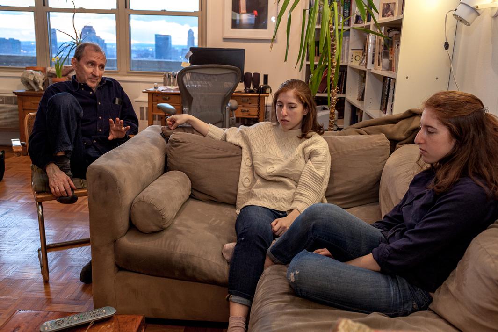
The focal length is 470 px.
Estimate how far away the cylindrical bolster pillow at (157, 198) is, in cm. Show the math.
Endpoints: (136, 228), (187, 176)
True size ≈ 28.3 cm
Apparent size = sqrt((187 - 136)^2 + (228 - 176)^2) = 73 px
Depth = focal length * true size / apparent size = 470 * 28.3 / 73 = 182.2 cm
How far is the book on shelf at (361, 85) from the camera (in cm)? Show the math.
Endpoints: (362, 70), (360, 100)
True size ≈ 27.4 cm
Apparent size = sqrt((362 - 360)^2 + (100 - 70)^2) = 30 px
Depth = focal length * true size / apparent size = 470 * 27.4 / 30 = 429.3 cm
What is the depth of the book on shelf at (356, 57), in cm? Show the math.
Endpoints: (356, 49), (356, 65)
True size ≈ 14.7 cm
Apparent size = 65 - 49 = 16 px
Depth = focal length * true size / apparent size = 470 * 14.7 / 16 = 431.8 cm
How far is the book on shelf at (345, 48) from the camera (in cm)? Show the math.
Endpoints: (346, 36), (344, 63)
True size ≈ 26.4 cm
Apparent size = sqrt((346 - 344)^2 + (63 - 36)^2) = 27 px
Depth = focal length * true size / apparent size = 470 * 26.4 / 27 = 459.6 cm
